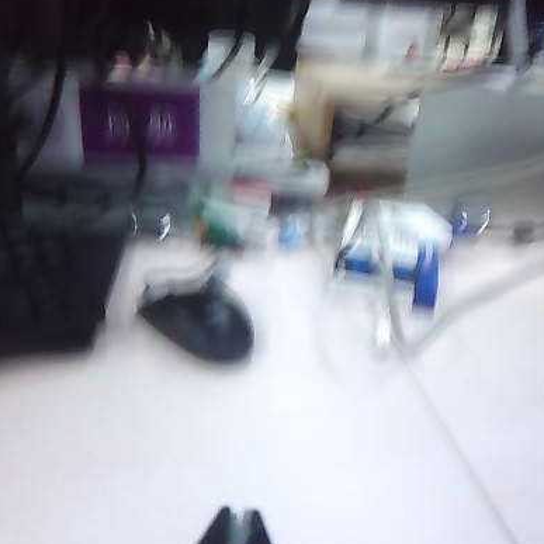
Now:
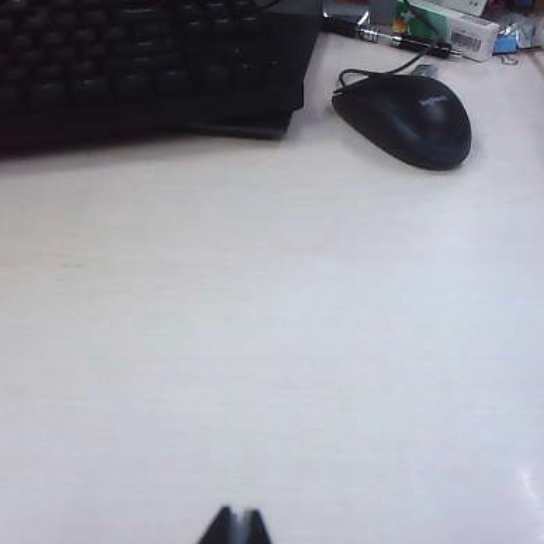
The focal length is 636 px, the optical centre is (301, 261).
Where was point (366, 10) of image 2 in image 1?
[168, 214]
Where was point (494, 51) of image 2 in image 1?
[280, 240]
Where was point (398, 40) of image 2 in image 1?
[198, 237]
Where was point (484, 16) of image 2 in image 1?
[272, 208]
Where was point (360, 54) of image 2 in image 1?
[165, 253]
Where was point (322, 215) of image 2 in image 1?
[123, 429]
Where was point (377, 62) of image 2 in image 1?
[179, 266]
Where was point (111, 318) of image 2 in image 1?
out of view
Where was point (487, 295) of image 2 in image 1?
[264, 488]
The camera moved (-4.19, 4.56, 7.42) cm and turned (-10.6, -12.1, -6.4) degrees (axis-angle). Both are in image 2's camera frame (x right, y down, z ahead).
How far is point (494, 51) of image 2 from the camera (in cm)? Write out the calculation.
In image 1: (280, 240)
Lens distortion: small
With the camera's turn undone = (280, 240) rotated by (10.6, 12.1, 6.4) degrees = (426, 124)
Shift in y = 124 − 51 = 73 px
Pixels from centre = 124 − 261 = -137 px
Depth = (focal length × move down − pixels from centre × move ahead) / shift = (636 × 4.56 − (-137) × 7.42) / 73 = (2900.16 − (-1016.54)) / 73 = 3916.7 / 73 = 53.7 cm
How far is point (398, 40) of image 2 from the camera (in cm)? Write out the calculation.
In image 1: (198, 237)
Lens distortion: small
With the camera's turn undone = (198, 237) rotated by (10.6, 12.1, 6.4) degrees = (342, 114)
Shift in y = 114 − 40 = 74 px
Pixels from centre = 114 − 261 = -147 px
Depth = (focal length × move down − pixels from centre × move ahead) / shift = (636 × 4.56 − (-147) × 7.42) / 74 = (2900.16 − (-1090.74)) / 74 = 3990.9 / 74 = 53.9 cm
